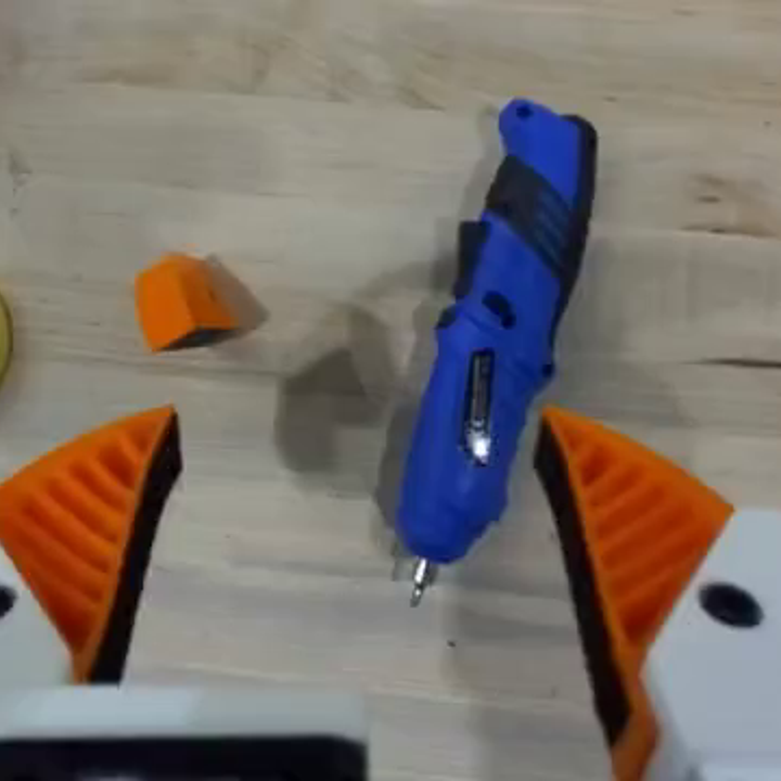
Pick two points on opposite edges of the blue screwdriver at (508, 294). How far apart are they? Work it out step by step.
Real size ≈ 20.1 cm
Edges: (443, 562), (553, 113)
Apparent size = √((553 − 443)² + (562 − 113)²) = 462 px
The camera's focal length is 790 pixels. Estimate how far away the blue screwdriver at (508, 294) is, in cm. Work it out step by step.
Distance = focal length × real size / apparent size = 790 × 20.1 / 462 = 34.4 cm
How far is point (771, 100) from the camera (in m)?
0.366
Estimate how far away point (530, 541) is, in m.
0.389
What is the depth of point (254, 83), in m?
0.380
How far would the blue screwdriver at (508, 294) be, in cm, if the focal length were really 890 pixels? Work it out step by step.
Distance = focal length × real size / apparent size = 890 × 20.1 / 462 = 38.7 cm
